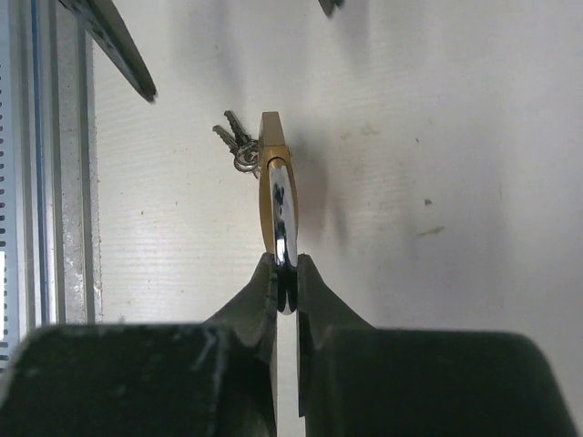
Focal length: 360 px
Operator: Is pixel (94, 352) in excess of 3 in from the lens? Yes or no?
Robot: no
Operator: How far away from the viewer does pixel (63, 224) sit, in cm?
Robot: Depth: 28.0 cm.
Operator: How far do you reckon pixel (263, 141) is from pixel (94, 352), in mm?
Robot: My estimate is 132 mm.
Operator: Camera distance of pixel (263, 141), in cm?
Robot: The depth is 15.6 cm.
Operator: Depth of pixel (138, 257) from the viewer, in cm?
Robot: I'd estimate 25.5 cm.
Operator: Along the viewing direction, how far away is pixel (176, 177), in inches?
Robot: That's 9.7 in.
